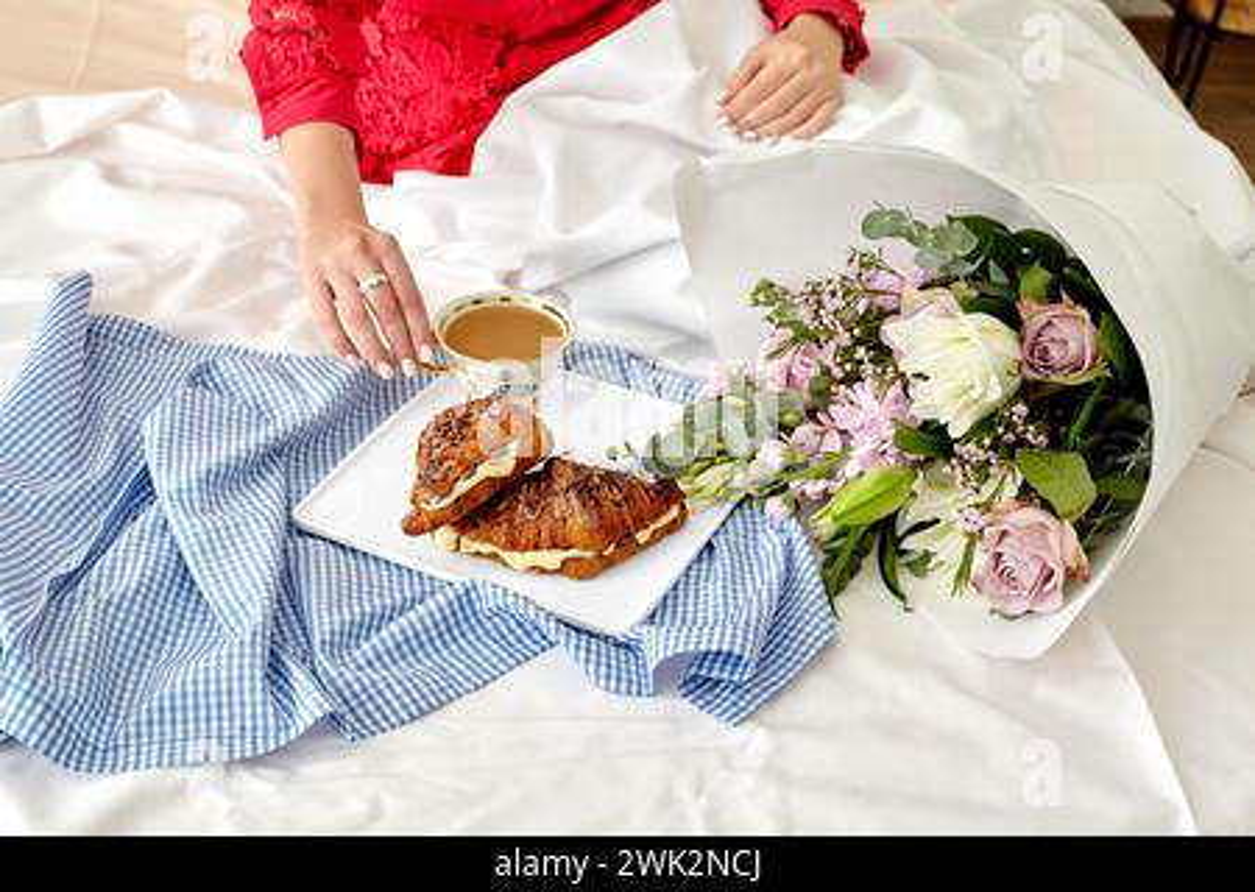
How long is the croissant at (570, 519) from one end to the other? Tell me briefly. I'd guess 0.15 m.
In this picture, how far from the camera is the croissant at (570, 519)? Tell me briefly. The depth is 1.31 m.
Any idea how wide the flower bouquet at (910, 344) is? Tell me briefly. Roughly 0.33 m.
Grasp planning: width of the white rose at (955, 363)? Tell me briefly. The white rose at (955, 363): about 0.09 m.
